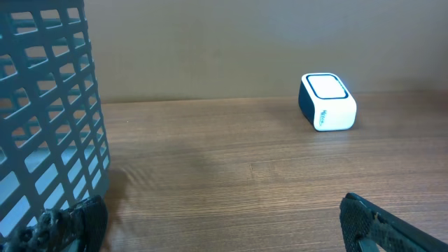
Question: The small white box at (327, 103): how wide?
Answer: Around 0.120 meters

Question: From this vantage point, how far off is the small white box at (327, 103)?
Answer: Around 0.450 meters

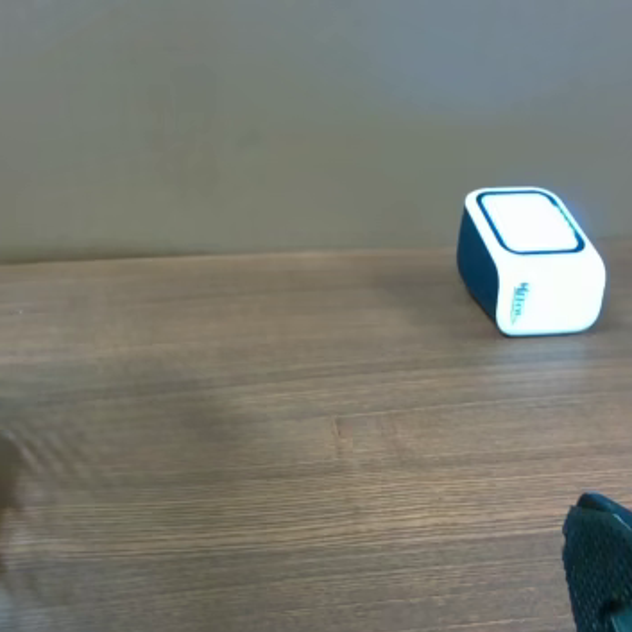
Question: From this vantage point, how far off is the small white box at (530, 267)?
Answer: Around 0.450 meters

